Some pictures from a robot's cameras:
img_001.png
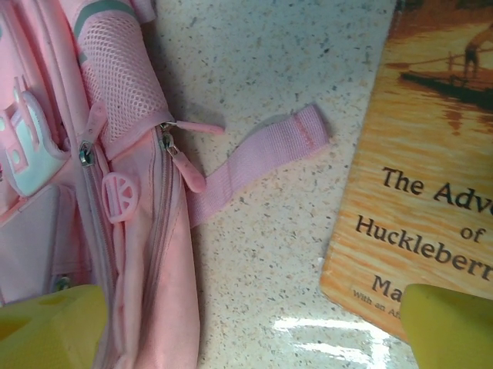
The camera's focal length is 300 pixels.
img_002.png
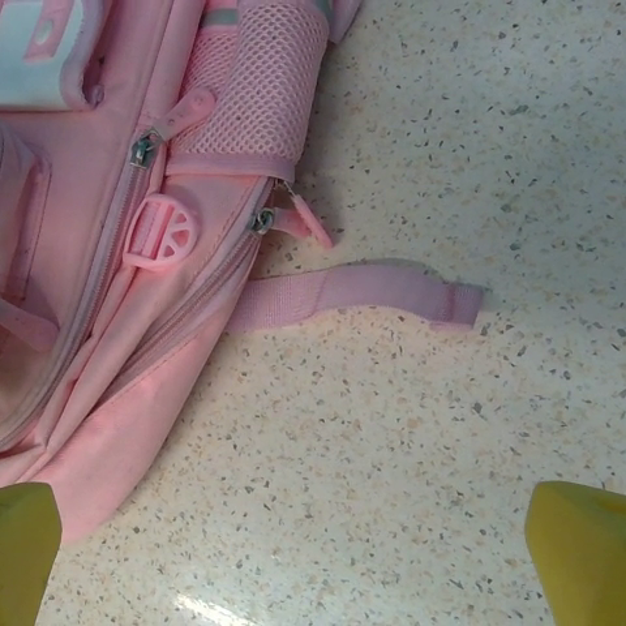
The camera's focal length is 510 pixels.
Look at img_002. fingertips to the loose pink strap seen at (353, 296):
15.3 centimetres.
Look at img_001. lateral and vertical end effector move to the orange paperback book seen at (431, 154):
Right by 7.1 centimetres; up by 3.2 centimetres.
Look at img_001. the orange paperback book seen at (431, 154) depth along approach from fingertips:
4.5 centimetres.
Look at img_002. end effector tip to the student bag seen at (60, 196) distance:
20.3 centimetres.
